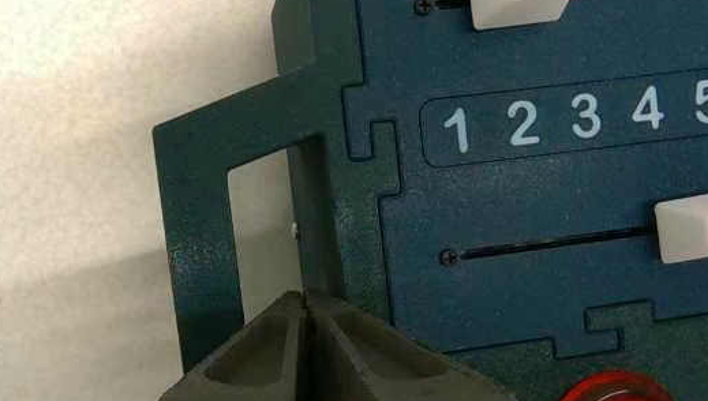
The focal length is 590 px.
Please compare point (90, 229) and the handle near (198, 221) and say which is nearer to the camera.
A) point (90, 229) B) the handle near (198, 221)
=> B
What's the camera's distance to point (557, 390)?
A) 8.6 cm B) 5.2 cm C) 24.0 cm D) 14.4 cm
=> D
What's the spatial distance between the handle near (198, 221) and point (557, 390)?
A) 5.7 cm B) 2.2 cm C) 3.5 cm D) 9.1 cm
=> D
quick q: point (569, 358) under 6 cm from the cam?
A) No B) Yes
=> A
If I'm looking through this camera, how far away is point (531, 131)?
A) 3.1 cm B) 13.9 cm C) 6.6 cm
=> B
